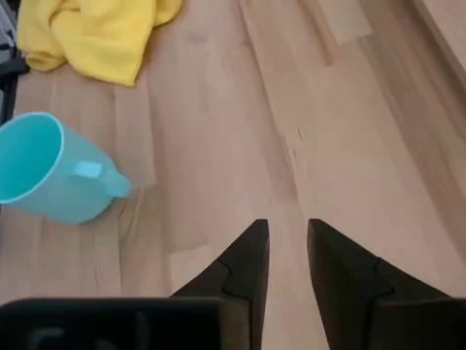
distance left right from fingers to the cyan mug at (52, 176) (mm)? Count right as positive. -180
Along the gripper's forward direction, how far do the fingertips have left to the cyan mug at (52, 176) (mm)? 138
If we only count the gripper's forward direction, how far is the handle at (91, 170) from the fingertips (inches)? 5.8
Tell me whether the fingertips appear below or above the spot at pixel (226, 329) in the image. above
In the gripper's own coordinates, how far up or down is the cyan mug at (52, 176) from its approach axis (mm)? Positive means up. -31
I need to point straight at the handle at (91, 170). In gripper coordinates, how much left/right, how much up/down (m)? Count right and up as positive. -0.153, -0.030
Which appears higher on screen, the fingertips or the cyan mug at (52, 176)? the cyan mug at (52, 176)
